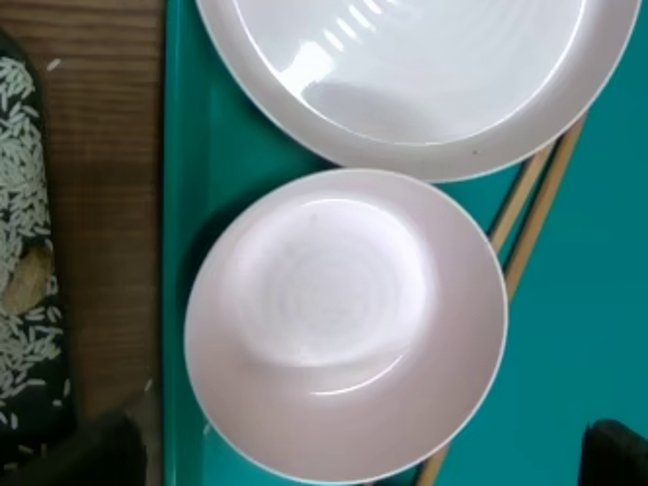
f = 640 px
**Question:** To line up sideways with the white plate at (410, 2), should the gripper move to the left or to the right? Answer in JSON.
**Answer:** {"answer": "right"}

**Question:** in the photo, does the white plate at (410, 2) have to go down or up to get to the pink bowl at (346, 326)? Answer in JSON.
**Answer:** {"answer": "down"}

